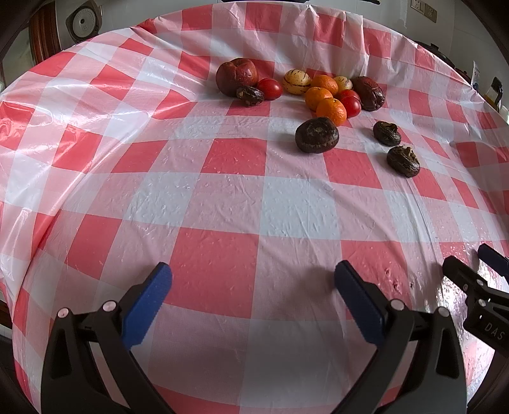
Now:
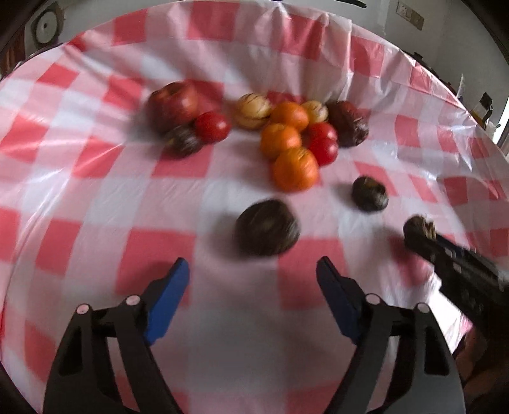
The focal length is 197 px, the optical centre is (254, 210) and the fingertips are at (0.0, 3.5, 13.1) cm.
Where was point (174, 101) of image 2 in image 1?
[240, 69]
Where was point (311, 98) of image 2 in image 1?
[339, 74]
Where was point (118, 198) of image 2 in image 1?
[201, 125]
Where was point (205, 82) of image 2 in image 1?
[261, 61]
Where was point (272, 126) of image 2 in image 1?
[313, 87]
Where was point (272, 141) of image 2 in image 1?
[313, 96]
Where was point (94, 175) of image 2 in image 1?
[172, 117]
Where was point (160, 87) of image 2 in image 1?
[227, 61]
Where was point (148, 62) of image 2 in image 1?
[214, 44]
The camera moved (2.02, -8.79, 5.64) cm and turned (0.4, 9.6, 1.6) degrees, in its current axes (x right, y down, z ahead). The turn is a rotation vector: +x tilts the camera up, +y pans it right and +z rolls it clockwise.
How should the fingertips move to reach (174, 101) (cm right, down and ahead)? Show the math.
Same point in image 1: (240, 69)
Lens distortion: too large to triangulate
Depth by eye ≈ 16.7 cm
Right of the camera ≈ -8.3 cm
Down from the camera ≈ -11.1 cm
From the fingertips = (right, down, depth) − fingertips = (-8.3, -11.1, 16.7) − (0.0, 3.5, 13.1) = (-8.3, -14.6, 3.6) cm
Between the fingers? no
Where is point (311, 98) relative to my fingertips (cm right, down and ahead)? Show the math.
Same point in image 1: (339, 74)
Lens distortion: too large to triangulate
Depth by eye ≈ 22.5 cm
Right of the camera ≈ 7.7 cm
Down from the camera ≈ -15.0 cm
From the fingertips = (right, down, depth) − fingertips = (7.7, -15.0, 22.5) − (0.0, 3.5, 13.1) = (7.7, -18.5, 9.4) cm
Between the fingers? no
